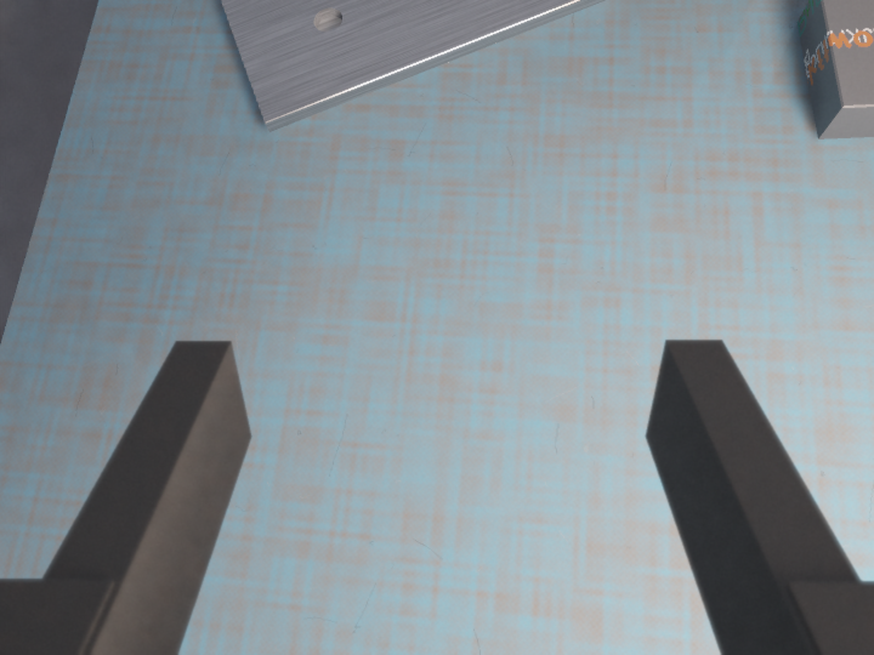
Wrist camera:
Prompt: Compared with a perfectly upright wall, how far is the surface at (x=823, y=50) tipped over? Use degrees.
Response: 1°

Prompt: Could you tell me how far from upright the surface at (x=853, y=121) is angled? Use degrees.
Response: 0°

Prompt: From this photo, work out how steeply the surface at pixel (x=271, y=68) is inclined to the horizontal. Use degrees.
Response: 0°

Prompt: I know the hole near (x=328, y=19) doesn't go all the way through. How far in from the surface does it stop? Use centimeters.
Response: 0.7 cm

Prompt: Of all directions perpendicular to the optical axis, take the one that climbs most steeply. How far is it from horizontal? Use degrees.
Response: 18°

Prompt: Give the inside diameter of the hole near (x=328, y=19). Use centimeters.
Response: 1.6 cm

